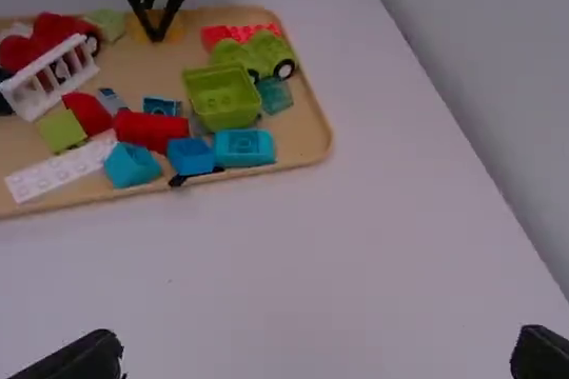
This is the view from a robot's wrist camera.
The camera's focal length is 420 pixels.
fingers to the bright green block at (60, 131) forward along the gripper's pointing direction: 29.0 centimeters
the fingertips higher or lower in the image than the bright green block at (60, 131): lower
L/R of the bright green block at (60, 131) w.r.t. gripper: left
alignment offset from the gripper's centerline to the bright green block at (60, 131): 23.4 centimeters to the left / 3.3 centimeters down
